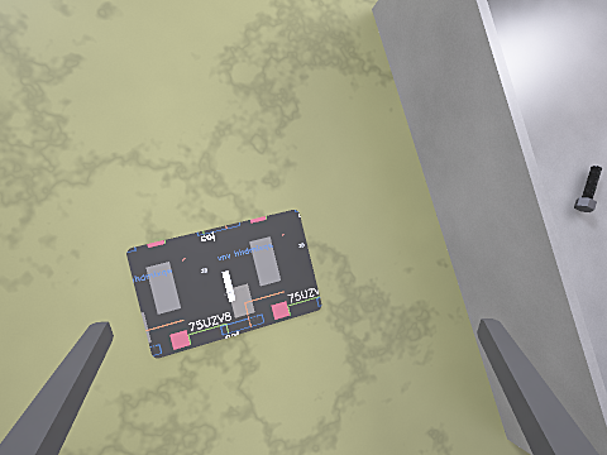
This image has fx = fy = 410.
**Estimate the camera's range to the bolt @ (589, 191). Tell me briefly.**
About 0.245 meters.

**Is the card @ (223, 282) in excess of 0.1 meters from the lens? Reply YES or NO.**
YES

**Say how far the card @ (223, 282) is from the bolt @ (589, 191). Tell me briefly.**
It's about 0.219 meters.

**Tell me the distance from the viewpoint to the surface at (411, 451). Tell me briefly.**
About 0.224 meters from the camera.

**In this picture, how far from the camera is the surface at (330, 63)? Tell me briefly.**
Estimated at 0.222 meters.

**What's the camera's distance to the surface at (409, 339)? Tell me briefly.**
Roughly 0.226 meters from the viewpoint.

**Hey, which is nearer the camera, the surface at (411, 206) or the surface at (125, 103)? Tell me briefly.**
The surface at (125, 103) is the nearer one.

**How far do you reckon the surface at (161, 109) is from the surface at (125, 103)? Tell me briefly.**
Just about 0.016 meters.

